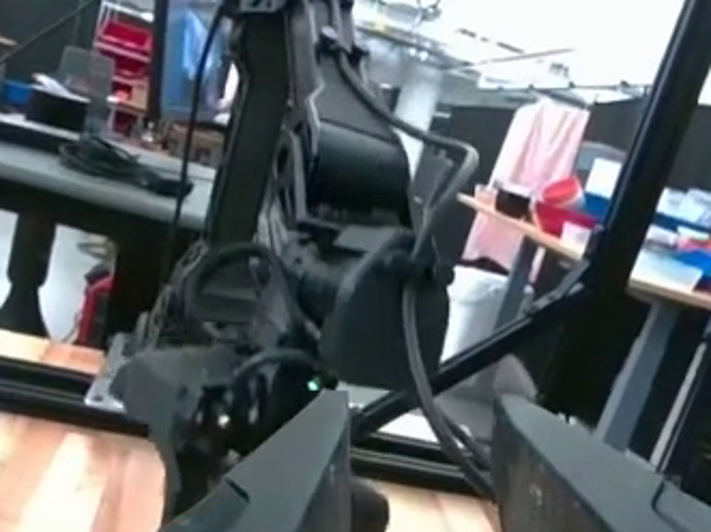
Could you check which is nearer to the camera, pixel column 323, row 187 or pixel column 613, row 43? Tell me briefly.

Pixel column 323, row 187 is closest.

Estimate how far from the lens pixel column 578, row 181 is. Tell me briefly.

Pixel column 578, row 181 sits about 2866 mm away.

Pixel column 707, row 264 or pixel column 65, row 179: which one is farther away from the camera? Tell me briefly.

Pixel column 707, row 264 is further away.

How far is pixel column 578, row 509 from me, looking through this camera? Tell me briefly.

71 mm, roughly.

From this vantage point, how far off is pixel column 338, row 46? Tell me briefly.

Its depth is about 480 mm.

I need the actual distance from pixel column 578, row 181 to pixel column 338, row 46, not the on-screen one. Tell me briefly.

I get 2568 mm.

